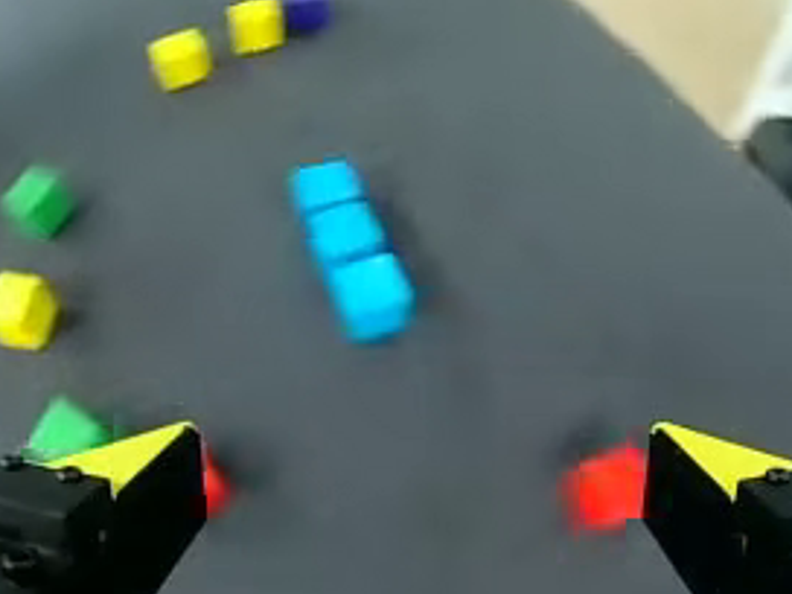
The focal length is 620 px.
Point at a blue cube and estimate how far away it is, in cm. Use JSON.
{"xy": [374, 295], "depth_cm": 31.0}
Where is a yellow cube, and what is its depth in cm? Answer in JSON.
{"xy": [16, 313], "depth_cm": 26.9}
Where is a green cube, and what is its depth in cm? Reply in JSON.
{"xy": [36, 202], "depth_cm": 31.9}
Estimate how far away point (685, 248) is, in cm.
39.0
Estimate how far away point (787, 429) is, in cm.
31.0
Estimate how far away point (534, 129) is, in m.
0.45
